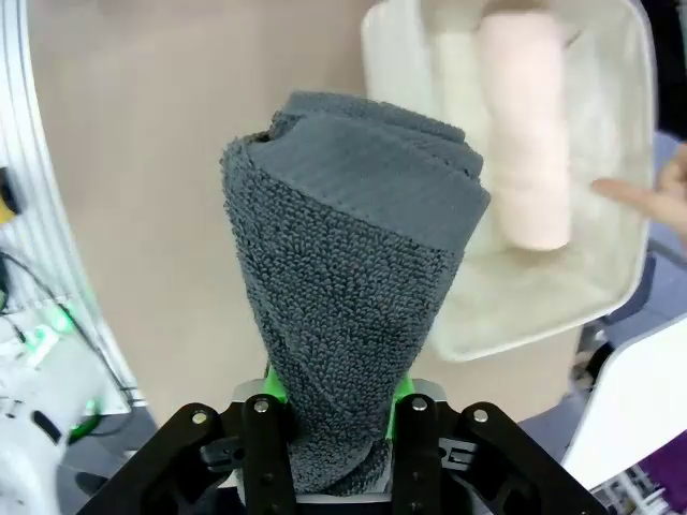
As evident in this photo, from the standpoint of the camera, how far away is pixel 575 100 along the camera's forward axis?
319mm

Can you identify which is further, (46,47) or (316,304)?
(46,47)

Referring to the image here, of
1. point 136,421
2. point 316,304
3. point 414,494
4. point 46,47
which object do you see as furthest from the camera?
point 136,421

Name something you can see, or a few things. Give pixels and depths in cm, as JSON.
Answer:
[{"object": "pale pink towel", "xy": [523, 140], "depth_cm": 28.5}, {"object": "grey towel", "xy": [353, 268], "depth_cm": 9.4}]

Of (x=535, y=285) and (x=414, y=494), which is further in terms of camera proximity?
(x=535, y=285)

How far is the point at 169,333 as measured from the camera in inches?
15.25

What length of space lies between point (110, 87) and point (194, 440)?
1.077 ft

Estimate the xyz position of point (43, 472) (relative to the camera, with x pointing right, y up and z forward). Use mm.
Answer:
(-394, -272, 344)

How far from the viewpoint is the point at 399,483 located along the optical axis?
3.08 inches

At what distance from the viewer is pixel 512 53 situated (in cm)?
25.5

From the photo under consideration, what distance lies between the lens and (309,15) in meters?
0.286

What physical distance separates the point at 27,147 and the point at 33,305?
0.842 ft

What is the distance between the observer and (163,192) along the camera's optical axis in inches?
12.93

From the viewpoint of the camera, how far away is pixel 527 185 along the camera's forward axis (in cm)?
30.3

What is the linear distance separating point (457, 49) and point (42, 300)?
66.8 cm

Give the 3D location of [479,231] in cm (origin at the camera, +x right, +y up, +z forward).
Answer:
(14.2, 3.5, 39.3)

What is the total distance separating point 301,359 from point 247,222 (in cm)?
4.0

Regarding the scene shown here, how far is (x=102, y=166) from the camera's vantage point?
307 mm
